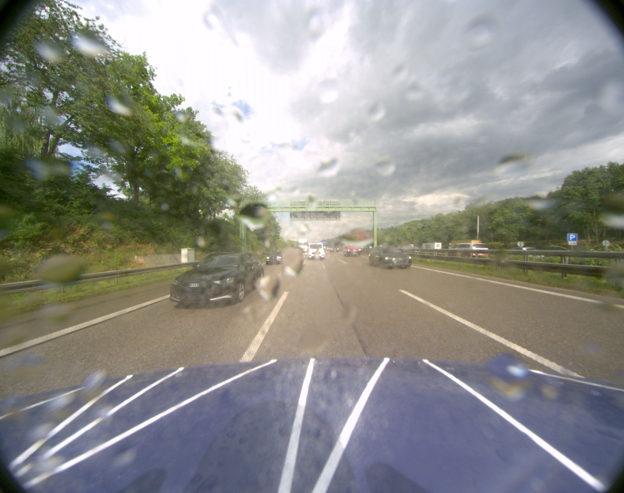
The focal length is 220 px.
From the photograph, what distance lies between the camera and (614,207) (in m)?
43.8

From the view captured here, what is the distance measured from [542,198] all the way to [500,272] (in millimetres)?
70268

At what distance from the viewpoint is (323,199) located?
33.5 metres

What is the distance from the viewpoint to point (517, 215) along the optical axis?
5418cm

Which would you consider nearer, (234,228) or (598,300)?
(598,300)

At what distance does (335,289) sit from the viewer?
327 inches

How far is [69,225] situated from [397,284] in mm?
18596

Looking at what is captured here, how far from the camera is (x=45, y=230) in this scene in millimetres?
11317

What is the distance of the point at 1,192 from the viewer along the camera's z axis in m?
10.8

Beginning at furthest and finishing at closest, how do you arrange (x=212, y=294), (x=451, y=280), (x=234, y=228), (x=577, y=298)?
(x=234, y=228) → (x=451, y=280) → (x=577, y=298) → (x=212, y=294)

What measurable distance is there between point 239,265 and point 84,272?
9667 mm

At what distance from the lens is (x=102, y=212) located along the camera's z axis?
15793mm

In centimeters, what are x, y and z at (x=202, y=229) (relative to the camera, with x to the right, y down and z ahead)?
(-1378, -240, 2716)

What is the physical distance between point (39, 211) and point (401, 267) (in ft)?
69.0

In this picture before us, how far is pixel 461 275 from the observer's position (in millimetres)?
10955

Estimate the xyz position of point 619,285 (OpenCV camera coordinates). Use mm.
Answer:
(8477, 1022, 6063)

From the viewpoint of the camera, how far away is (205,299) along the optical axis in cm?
539

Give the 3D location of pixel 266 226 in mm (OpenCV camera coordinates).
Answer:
(-13401, -6502, 63436)

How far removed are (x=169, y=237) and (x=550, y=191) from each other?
3159 inches

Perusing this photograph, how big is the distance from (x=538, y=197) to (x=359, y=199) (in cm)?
5799

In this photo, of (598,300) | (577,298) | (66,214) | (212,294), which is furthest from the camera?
(66,214)

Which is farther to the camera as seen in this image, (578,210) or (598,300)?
(578,210)

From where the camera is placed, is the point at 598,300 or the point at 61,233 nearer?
the point at 598,300
